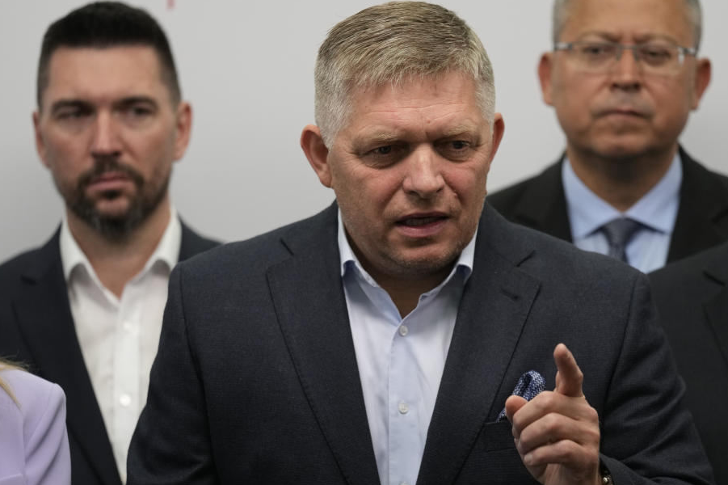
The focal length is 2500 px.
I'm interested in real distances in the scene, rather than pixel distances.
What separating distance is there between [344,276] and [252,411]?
44 centimetres

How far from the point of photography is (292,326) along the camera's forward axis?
5.36 metres

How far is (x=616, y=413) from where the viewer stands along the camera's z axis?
5.14 meters

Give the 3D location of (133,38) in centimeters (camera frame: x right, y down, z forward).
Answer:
(-72, -64, 786)

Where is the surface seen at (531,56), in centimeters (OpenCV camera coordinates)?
(58, -65, 872)

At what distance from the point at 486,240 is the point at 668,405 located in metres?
0.63

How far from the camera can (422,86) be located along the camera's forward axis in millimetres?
5149

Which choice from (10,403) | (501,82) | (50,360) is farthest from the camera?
(501,82)

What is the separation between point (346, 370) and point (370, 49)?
67 centimetres

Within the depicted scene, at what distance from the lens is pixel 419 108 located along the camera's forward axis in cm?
512

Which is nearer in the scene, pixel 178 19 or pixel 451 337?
pixel 451 337

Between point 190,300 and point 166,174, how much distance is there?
2284mm

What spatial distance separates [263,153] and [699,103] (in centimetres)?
156

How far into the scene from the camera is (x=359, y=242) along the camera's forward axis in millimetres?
5473

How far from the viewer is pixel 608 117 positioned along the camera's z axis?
25.1 feet

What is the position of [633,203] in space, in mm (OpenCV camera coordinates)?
(847, -123, 7851)

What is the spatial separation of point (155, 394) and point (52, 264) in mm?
2200

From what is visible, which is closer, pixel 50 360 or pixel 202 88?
pixel 50 360

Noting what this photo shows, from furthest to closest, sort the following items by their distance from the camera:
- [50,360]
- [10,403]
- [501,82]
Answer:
[501,82] → [50,360] → [10,403]

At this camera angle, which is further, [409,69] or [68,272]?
[68,272]

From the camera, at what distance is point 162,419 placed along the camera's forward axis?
5.31 m

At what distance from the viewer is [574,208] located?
26.0 feet

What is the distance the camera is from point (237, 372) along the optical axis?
17.4ft
